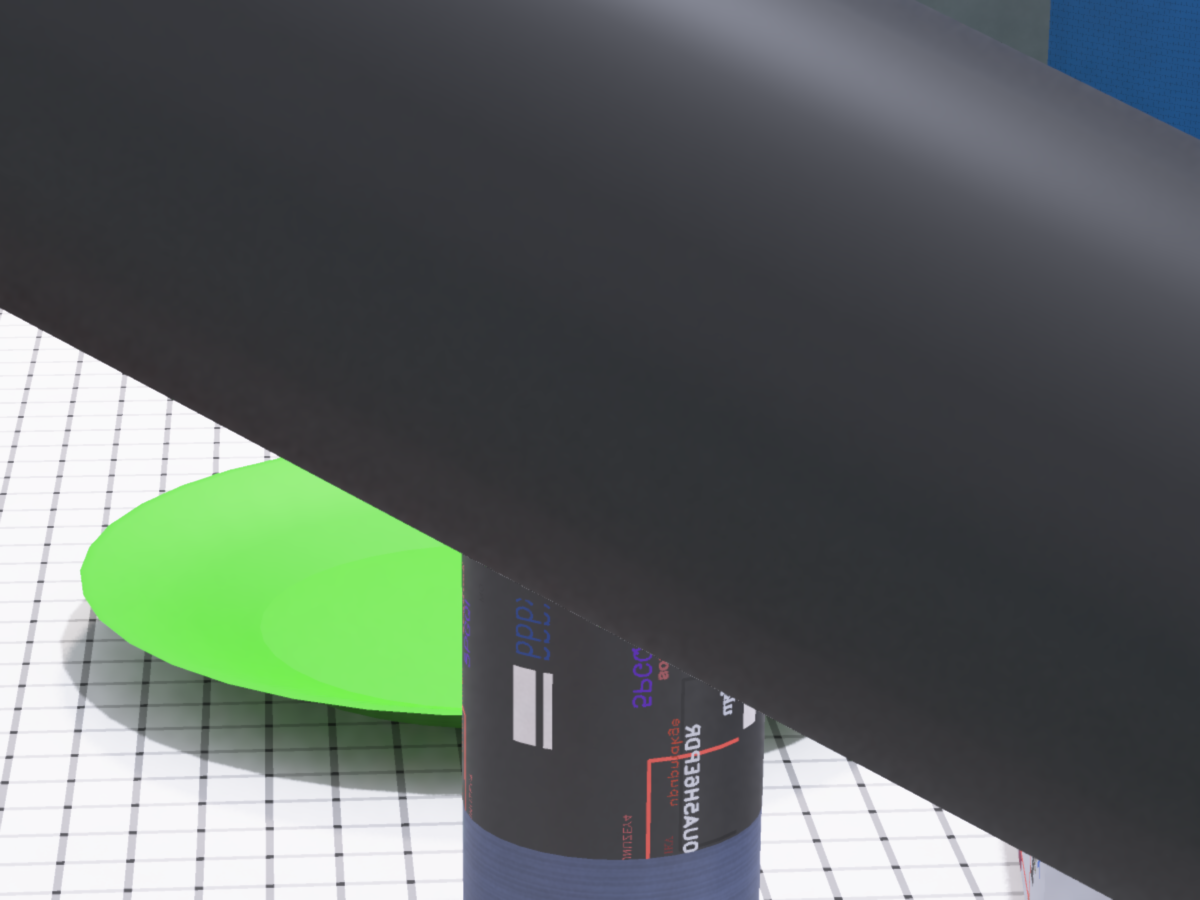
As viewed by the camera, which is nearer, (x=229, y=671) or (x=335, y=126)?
(x=335, y=126)

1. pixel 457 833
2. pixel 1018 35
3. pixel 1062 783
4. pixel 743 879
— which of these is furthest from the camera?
pixel 1018 35

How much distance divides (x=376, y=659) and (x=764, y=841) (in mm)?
136

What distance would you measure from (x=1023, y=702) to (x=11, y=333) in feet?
2.863

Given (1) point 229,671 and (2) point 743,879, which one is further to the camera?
(1) point 229,671

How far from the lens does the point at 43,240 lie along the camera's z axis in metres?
0.336

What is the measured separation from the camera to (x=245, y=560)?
91.2 centimetres

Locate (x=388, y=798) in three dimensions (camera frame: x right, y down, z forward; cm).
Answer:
(-4.8, 8.0, 78.5)

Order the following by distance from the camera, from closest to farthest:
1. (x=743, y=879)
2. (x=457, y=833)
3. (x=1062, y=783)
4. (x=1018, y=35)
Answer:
(x=1062, y=783) → (x=743, y=879) → (x=457, y=833) → (x=1018, y=35)

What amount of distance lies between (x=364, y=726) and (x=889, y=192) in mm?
524

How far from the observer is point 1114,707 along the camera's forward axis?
1.027 feet

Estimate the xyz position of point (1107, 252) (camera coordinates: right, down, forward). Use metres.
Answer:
(0.047, -0.018, 0.316)

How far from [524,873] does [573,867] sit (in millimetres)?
11

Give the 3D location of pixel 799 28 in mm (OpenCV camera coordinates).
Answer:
(19, -40, 327)

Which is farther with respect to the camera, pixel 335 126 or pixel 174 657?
pixel 174 657

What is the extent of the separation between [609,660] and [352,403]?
12.56 inches

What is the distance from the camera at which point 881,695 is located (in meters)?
0.323

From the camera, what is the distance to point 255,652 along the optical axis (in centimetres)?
85.5

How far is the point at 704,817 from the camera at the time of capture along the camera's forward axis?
662mm

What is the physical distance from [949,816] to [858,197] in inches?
18.79

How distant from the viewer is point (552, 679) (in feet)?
2.132

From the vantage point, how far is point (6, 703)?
2.749ft

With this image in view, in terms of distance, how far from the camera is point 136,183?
32.9 centimetres
